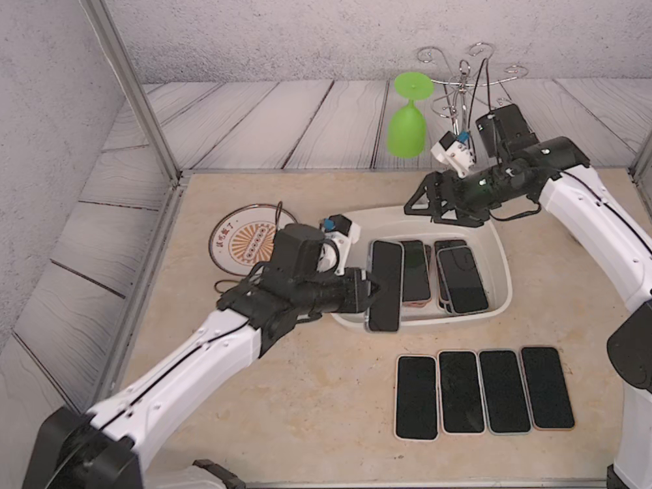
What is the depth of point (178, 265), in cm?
106.6
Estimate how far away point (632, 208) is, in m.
1.164
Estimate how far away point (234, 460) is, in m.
0.813
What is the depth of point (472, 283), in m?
0.976
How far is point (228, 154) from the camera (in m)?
1.237
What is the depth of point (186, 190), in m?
1.221
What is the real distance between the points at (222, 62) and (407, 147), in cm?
43.7
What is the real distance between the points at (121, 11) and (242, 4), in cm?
23.7
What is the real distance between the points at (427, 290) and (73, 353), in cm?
65.5
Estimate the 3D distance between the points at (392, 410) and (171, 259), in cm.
58.1
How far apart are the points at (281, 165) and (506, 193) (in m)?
0.715
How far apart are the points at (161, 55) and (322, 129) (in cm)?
37.8
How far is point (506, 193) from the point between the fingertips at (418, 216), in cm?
16.5
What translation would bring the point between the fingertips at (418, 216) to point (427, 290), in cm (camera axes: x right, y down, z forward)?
3.1, 15.1, 16.3
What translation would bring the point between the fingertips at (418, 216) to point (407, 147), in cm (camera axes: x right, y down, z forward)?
-0.7, -13.6, 18.3
